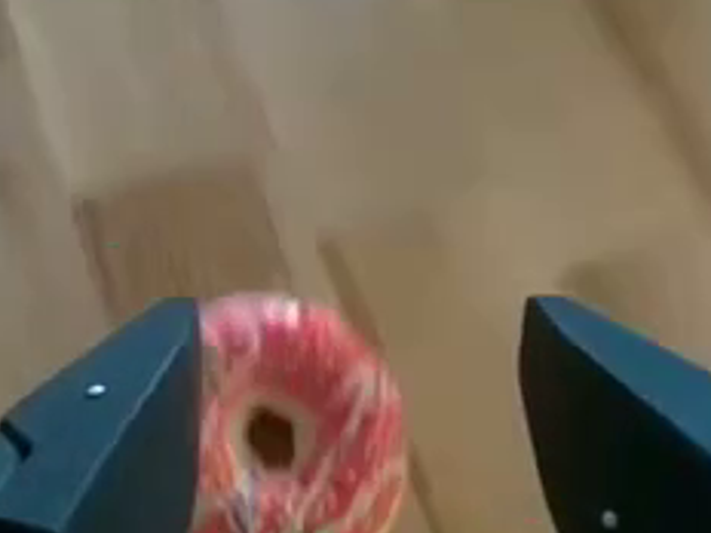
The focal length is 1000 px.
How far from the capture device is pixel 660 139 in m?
0.24

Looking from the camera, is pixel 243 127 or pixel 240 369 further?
pixel 243 127

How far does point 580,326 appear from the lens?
9.8 cm

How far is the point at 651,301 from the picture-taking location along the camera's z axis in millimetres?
220

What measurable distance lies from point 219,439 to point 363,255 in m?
0.06

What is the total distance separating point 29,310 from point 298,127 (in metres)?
0.07

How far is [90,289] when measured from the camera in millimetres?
186

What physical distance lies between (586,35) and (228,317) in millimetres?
121

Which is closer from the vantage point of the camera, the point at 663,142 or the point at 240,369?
the point at 240,369

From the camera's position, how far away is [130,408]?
0.08 m

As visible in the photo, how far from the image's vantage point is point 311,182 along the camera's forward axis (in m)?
0.21

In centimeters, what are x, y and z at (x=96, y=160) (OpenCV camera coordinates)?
(-5.2, -2.1, 19.5)

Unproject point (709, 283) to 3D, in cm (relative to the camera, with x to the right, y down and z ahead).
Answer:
(7.7, 0.3, 22.6)

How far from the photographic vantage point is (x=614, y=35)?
244 mm

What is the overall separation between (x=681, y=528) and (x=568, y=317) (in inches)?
1.12

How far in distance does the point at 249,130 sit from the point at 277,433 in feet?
0.23

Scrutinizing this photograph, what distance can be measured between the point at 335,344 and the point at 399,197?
4.8 cm

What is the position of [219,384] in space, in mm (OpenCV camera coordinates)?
(-23, 19, 168)

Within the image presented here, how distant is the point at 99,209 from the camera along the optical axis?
0.19 meters

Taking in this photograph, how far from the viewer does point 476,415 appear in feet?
0.66

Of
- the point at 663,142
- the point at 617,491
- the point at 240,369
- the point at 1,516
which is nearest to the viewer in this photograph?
the point at 1,516

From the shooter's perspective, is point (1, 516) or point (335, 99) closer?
point (1, 516)

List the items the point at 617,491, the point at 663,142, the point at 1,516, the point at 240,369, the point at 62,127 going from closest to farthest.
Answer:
the point at 1,516 < the point at 617,491 < the point at 240,369 < the point at 62,127 < the point at 663,142
